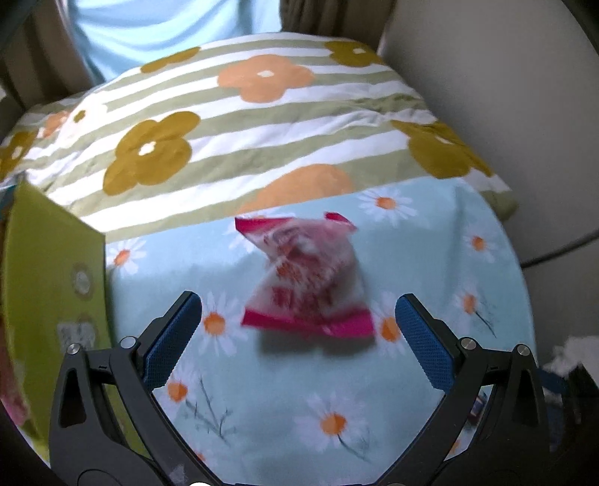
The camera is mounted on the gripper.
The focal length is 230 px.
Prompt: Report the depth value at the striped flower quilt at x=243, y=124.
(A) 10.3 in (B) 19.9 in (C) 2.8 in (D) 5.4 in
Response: (B)

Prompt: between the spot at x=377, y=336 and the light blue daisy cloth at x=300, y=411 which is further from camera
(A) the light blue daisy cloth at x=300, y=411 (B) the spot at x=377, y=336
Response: (B)

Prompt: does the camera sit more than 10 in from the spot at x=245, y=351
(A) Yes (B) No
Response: (B)

